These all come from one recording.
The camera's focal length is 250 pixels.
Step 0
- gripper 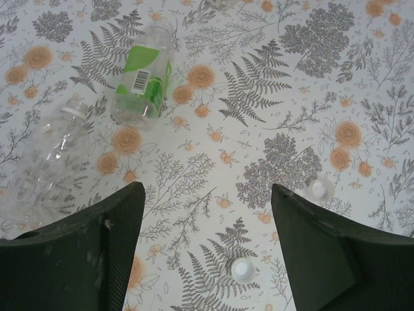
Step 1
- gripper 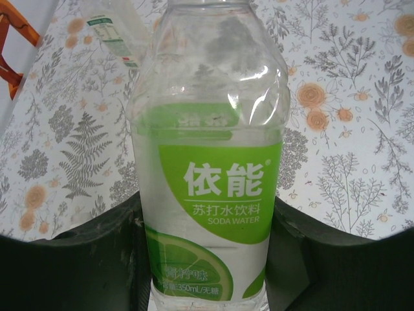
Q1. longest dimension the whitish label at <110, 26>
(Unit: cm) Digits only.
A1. 10.8

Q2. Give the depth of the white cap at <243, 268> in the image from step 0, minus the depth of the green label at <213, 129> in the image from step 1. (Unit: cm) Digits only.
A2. 24.5

